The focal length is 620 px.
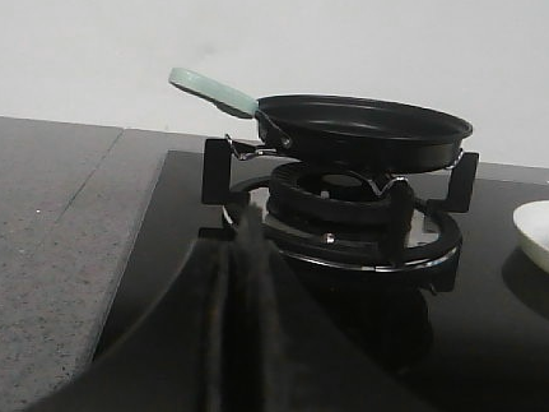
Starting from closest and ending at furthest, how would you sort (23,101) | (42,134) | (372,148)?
(372,148)
(42,134)
(23,101)

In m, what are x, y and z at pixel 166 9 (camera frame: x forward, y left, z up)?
(0.682, 0.122, 0.221)

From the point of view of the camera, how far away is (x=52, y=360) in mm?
295

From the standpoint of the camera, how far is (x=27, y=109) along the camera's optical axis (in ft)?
2.336

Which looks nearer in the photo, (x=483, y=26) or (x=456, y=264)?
(x=456, y=264)

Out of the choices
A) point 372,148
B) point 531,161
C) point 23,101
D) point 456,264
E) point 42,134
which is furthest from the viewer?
point 531,161

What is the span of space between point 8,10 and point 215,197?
388mm

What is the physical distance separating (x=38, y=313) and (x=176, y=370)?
0.283 metres

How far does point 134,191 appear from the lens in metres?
0.521

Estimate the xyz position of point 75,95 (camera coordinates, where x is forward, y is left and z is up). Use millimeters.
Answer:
(711, 232, 129)

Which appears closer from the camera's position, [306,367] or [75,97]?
[306,367]

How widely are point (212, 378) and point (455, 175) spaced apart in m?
0.454

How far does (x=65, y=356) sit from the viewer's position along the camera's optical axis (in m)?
0.299

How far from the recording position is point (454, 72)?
2.414ft

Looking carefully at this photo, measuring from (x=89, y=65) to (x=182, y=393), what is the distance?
68.7 centimetres

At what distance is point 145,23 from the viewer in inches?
27.02

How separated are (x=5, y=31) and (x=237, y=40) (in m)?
0.262

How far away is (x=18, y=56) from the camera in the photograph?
0.688m

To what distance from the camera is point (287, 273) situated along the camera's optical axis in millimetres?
105

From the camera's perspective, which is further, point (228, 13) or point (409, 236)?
point (228, 13)

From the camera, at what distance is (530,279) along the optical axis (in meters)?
0.435

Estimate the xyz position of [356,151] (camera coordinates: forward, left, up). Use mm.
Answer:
(394, -51, 34)

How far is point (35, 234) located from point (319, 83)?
0.408 m
